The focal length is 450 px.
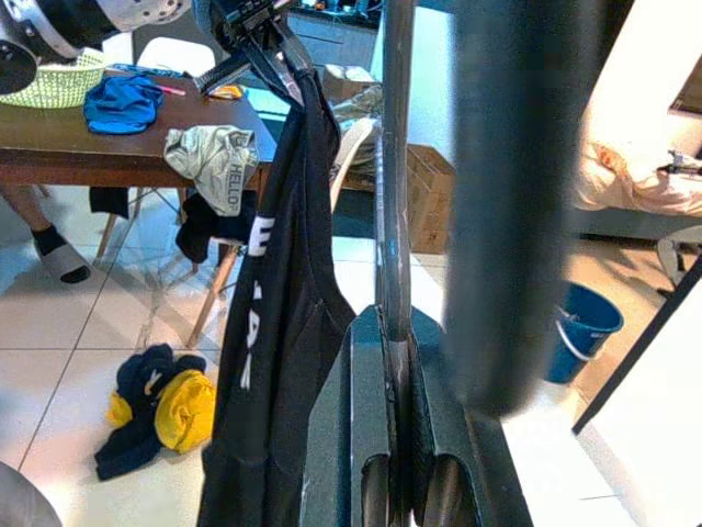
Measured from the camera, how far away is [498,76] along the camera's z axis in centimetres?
6.9

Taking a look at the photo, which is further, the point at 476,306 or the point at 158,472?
the point at 158,472

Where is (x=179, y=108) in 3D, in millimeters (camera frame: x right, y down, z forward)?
(-406, -357, 1050)

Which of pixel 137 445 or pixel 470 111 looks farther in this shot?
pixel 137 445

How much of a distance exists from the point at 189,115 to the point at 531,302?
1.082m

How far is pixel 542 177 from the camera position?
7.2 centimetres

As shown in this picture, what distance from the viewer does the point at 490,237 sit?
7.6 cm

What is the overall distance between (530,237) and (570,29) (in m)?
0.032

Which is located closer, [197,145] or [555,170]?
[555,170]

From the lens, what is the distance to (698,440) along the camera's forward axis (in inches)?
37.59

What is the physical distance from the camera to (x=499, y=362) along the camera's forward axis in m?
0.077

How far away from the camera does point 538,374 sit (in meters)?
0.080

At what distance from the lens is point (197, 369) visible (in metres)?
1.233

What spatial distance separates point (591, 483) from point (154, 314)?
1.353 metres

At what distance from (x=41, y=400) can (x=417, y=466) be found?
1.337 meters

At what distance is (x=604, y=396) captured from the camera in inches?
46.82

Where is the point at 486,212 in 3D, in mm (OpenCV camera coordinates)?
(23, -8, 75)

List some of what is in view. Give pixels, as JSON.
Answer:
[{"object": "hanger", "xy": [516, 198]}]
